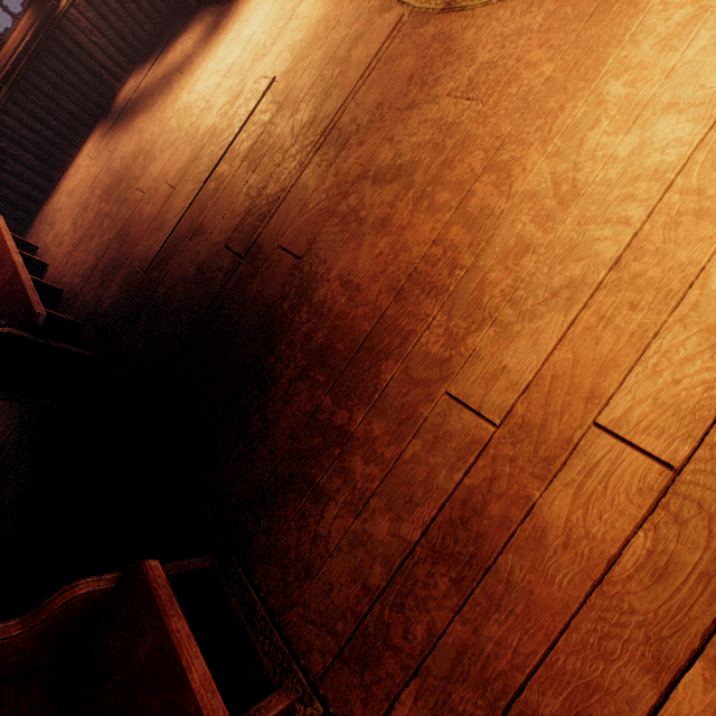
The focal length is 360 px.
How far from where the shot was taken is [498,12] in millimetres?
2039

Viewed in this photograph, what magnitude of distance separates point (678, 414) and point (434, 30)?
256cm

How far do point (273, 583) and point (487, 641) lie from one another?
0.91 m

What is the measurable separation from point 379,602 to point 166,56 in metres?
6.28

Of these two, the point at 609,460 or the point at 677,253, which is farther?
the point at 677,253

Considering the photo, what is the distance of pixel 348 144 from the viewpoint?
2307 millimetres

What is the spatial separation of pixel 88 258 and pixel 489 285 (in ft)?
13.4

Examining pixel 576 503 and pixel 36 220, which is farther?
pixel 36 220

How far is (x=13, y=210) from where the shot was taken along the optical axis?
4.92 meters

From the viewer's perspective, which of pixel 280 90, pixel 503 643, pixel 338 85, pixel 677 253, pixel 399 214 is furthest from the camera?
pixel 280 90

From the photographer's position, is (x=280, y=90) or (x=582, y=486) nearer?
(x=582, y=486)

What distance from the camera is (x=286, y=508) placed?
5.55ft

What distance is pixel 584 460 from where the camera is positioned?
121cm

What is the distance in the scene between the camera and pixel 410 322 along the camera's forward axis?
169 centimetres

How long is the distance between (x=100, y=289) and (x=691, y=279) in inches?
165

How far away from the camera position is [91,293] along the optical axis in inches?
135

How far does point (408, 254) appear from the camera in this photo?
1.81m

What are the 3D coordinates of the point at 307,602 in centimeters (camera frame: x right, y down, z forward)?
(-21, 103, 151)

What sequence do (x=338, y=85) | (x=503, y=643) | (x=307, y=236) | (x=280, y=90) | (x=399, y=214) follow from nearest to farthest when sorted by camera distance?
(x=503, y=643), (x=399, y=214), (x=307, y=236), (x=338, y=85), (x=280, y=90)

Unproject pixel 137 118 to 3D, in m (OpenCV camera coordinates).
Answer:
(-2.70, -2.93, 4.37)

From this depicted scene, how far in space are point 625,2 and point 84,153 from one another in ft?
20.0

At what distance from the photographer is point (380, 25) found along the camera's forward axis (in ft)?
8.25

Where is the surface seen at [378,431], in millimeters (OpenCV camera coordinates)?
(92, 326, 1593)
